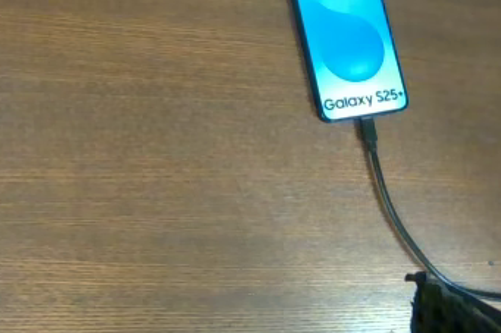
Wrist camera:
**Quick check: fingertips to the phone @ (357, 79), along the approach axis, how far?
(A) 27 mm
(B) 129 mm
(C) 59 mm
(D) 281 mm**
D

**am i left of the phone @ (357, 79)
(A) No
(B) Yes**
B

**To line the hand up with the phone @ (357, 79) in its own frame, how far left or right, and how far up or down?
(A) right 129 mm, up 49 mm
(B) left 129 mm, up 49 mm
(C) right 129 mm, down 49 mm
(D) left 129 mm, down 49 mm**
C

